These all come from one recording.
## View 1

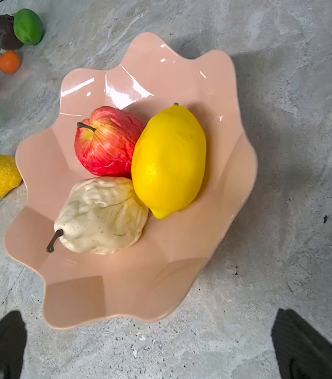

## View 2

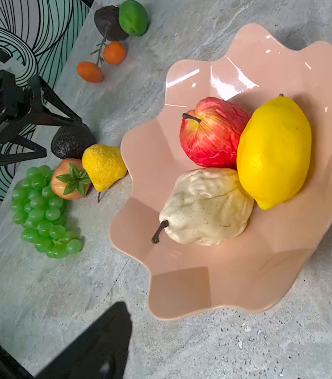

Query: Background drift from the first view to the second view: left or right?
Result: Right.
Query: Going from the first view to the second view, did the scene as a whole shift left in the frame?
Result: No.
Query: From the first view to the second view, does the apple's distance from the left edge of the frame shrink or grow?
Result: Grow.
